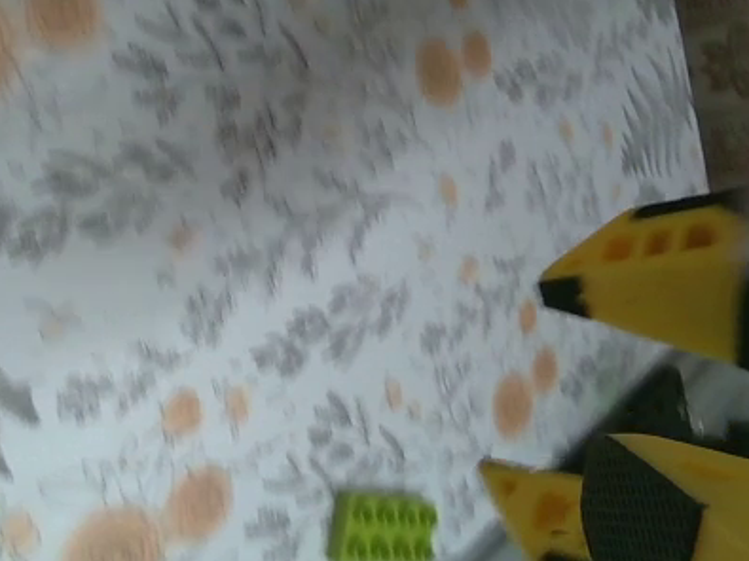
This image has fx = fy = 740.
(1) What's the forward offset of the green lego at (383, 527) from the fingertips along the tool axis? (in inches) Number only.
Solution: 7
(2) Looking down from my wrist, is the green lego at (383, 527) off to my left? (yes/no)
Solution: no
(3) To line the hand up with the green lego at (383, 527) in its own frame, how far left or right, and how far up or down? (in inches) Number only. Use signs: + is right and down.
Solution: 2, 9
